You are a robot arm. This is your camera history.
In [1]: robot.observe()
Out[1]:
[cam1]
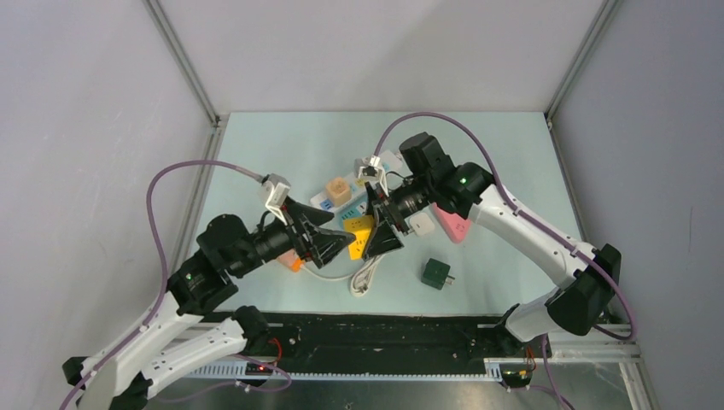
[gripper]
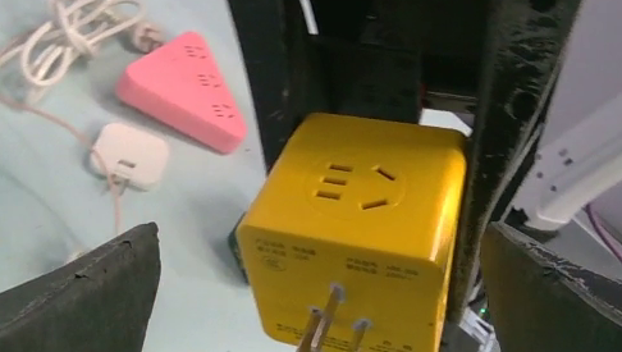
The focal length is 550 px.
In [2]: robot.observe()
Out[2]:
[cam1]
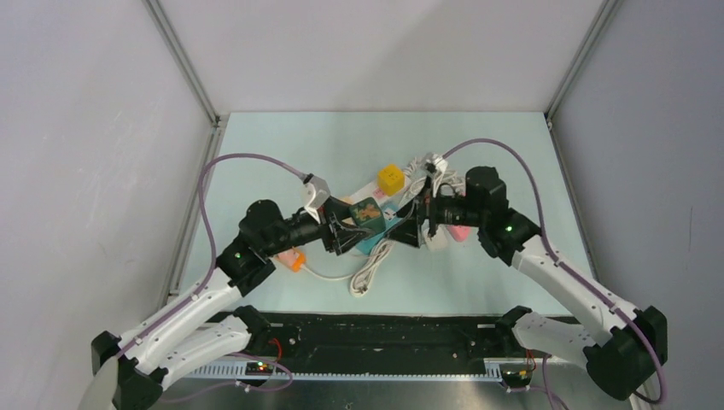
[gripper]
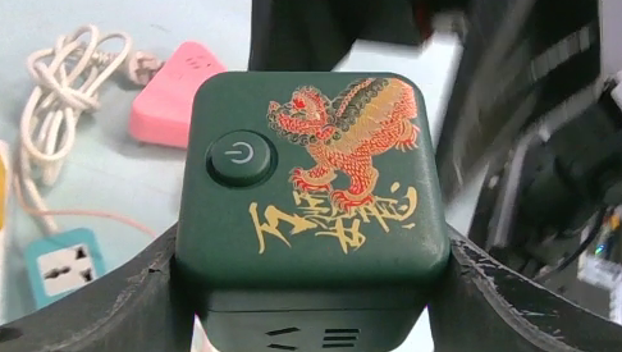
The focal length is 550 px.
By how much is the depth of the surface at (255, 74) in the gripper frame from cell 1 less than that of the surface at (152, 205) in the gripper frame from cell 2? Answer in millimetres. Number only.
283
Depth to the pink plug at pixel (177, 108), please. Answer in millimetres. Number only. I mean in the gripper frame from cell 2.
487
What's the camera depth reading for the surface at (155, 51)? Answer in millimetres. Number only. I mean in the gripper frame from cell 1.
570
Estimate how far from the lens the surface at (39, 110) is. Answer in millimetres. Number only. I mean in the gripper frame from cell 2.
458
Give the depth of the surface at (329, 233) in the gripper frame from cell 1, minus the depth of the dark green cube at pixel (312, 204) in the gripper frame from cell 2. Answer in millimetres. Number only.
37
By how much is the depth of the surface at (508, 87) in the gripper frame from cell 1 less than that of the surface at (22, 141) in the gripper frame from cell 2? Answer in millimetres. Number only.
282
